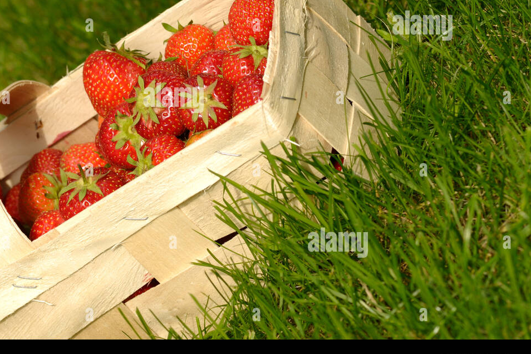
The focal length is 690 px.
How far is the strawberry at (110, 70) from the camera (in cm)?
211.5
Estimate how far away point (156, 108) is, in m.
1.92
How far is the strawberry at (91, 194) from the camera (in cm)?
193.7
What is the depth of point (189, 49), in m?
2.19
